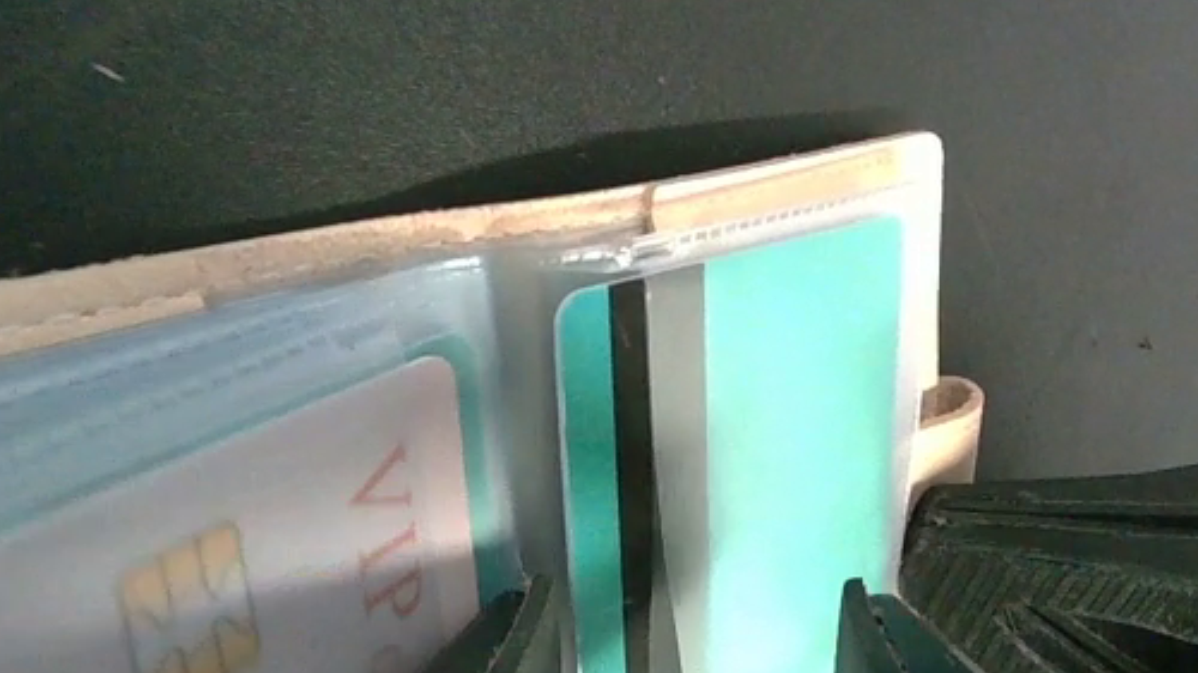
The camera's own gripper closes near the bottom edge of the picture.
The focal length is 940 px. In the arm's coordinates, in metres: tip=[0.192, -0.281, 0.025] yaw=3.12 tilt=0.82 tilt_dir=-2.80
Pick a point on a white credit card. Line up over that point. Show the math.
White credit card: pixel (149, 657)
Where the gripper would land: (628, 602)
Error right in the image ≈ -0.046 m
Error up in the image ≈ 0.012 m (measured in the arm's xy plane; from this camera angle, the point appears below the landing spot)
Image right, in the arm's axes = (cos(yaw), sin(yaw)) = (cos(3.12), sin(3.12)) = (-1.000, 0.022)
Image up, in the arm's axes = (-sin(yaw), cos(yaw)) = (-0.022, -1.000)
Move = error right × image right + error up × image up = -0.046 × (-1.000, 0.022) + 0.012 × (-0.022, -1.000) = (0.046, -0.013) m
New position = tip + move = (0.192, -0.281) + (0.046, -0.013) = (0.238, -0.294) m
Distance to move = √(0.046² + (-0.013)²) = 0.048 m
Lined up to begin with (within 0.02 m)? 0.048 ≥ 0.02, so no
